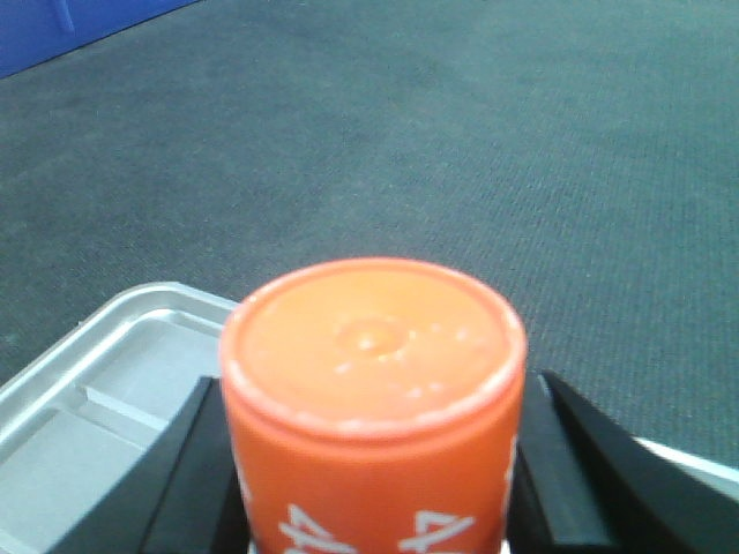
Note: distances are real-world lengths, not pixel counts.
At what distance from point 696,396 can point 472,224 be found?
10.8 centimetres

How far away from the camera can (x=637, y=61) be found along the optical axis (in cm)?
40.7

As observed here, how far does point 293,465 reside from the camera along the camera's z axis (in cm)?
6.9

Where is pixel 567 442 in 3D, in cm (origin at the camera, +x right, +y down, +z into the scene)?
(2.8, 2.7, 8.2)

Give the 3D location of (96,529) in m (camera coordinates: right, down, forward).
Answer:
(-0.032, 0.032, 0.068)

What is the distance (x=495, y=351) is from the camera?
75 millimetres

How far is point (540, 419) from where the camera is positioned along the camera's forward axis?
3.40 inches

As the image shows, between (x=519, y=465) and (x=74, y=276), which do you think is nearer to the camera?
(x=519, y=465)

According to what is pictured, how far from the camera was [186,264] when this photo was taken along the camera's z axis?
22.8 centimetres

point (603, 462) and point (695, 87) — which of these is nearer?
point (603, 462)

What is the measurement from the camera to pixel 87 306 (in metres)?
0.209

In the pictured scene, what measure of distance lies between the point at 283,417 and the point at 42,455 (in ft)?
0.411

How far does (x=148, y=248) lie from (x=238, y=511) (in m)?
0.178

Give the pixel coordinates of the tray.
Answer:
[94, 398]

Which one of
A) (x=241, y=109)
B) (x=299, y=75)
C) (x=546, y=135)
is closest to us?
(x=546, y=135)

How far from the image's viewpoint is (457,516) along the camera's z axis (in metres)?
0.071

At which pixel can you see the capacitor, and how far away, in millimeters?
[373,382], 72 millimeters

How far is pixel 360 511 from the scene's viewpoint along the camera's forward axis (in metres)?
0.066

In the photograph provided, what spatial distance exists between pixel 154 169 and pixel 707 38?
0.420 meters
